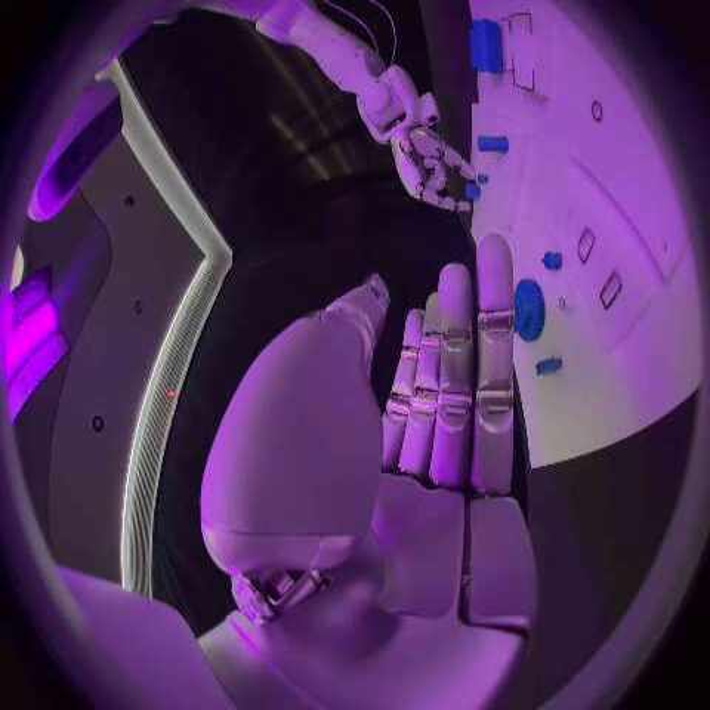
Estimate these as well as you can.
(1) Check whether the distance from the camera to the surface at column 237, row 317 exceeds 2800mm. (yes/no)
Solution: No.
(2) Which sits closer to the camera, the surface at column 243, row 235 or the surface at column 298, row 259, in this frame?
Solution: surface at column 298, row 259
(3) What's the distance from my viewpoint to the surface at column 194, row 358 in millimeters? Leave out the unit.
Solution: 1124
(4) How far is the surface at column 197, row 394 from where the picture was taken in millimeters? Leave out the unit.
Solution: 985
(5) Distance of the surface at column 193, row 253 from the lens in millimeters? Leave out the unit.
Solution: 1159
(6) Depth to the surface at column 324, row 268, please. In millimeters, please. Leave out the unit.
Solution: 1065
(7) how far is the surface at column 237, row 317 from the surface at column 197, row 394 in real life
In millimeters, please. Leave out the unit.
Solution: 468
